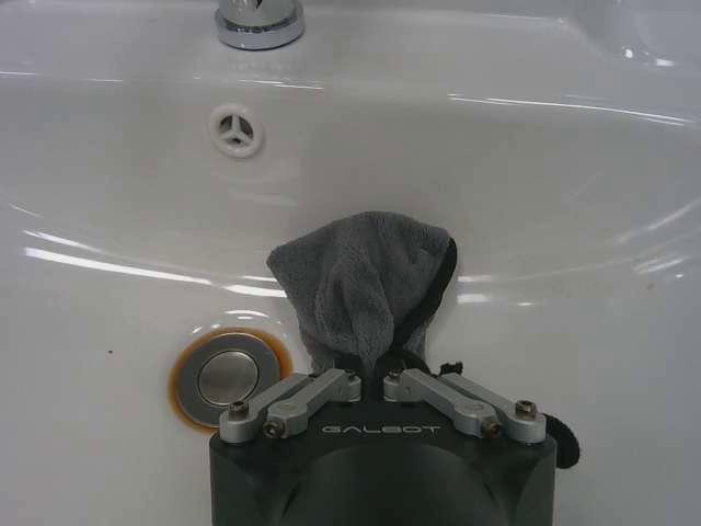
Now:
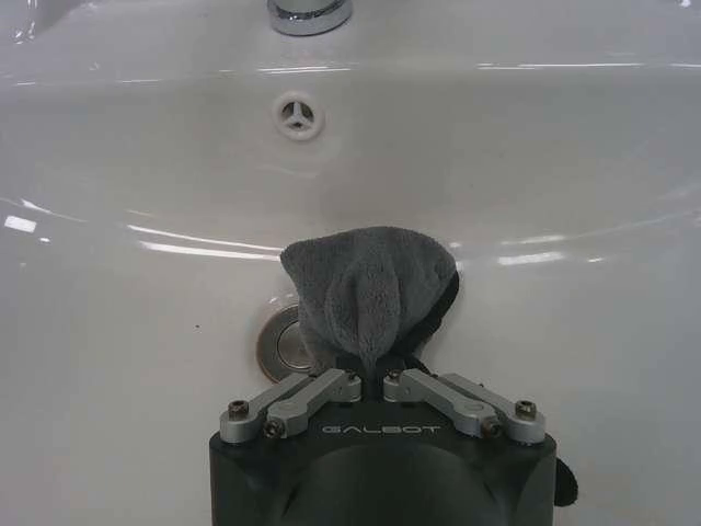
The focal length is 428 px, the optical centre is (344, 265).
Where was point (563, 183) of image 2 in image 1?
[512, 222]
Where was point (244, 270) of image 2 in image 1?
[173, 294]
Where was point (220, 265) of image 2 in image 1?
[146, 287]
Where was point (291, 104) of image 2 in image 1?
[229, 118]
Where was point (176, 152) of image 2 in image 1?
[104, 160]
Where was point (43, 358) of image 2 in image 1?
out of view
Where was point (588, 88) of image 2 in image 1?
[538, 125]
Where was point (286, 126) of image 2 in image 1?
[223, 141]
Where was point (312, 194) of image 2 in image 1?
[251, 216]
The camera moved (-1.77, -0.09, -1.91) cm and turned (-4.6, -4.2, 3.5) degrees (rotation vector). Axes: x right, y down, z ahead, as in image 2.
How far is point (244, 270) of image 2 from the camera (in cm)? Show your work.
Same point in image 1: (173, 294)
Lens distortion: small
With the camera's turn undone = (173, 294) rotated by (4.6, 4.2, -3.5) degrees = (210, 268)
Parallax in x = 210 - 244 = -34 px
Pixels from centre = 210 - 344 = -134 px
Depth = (focal length * move right - pixels from centre * move ahead) / parallax = (428 * (-1.77) - (-134) * (-1.91)) / (-34) = (-757.56 - 255.94) / (-34) = -1013.5 / (-34) = 29.8 cm
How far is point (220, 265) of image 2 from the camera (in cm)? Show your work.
Same point in image 1: (146, 287)
Lens distortion: small
With the camera's turn undone = (146, 287) rotated by (4.6, 4.2, -3.5) degrees = (184, 263)
Parallax in x = 184 - 220 = -36 px
Pixels from centre = 184 - 344 = -160 px
Depth = (focal length * move right - pixels from centre * move ahead) / parallax = (428 * (-1.77) - (-160) * (-1.91)) / (-36) = (-757.56 - 305.6) / (-36) = -1063.16 / (-36) = 29.5 cm
